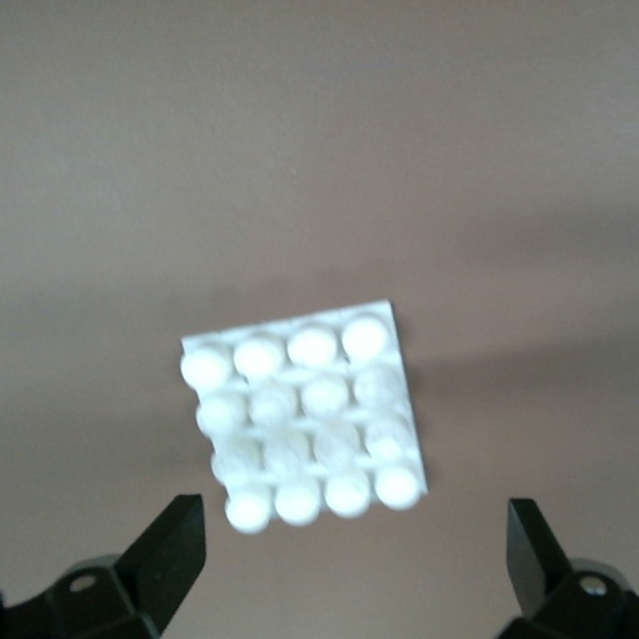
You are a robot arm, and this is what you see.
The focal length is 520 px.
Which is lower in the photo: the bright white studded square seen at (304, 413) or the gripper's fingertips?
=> The gripper's fingertips
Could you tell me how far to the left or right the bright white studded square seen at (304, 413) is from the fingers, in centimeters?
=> Left 4.4 centimeters
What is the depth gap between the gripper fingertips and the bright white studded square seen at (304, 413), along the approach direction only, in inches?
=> 6.1 inches
